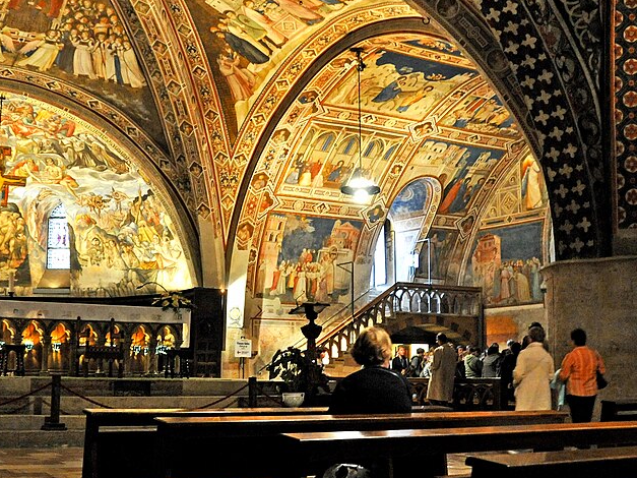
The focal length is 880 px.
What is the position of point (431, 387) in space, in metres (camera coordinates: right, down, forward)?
(1.62, 2.15, 12.91)

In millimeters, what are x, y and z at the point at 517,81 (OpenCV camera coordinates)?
(2567, -2035, 11781)

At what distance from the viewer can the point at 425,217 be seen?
24.0 m

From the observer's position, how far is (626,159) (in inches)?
447

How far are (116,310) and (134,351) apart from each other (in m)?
1.47

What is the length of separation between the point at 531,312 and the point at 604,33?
500 inches

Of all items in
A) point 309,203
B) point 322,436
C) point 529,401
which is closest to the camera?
point 322,436

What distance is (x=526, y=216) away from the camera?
76.2ft

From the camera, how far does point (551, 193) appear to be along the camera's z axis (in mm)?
11739

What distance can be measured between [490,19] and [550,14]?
2.45ft

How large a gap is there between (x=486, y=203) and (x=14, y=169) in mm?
12456

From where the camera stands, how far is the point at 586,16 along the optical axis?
11.3 m

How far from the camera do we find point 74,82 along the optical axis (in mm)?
18595

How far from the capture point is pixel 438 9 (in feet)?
41.0

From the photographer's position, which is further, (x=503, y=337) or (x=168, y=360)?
(x=503, y=337)

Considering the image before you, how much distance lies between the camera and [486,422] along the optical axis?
508 cm

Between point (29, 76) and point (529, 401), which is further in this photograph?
point (29, 76)

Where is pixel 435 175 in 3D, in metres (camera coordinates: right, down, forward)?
(2.99, -1.63, 23.14)

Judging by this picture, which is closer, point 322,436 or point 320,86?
point 322,436

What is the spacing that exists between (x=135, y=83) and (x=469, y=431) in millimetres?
16224

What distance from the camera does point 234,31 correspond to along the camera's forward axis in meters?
16.8

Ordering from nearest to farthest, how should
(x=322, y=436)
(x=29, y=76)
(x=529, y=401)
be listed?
(x=322, y=436)
(x=529, y=401)
(x=29, y=76)

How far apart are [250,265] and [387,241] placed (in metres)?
5.27
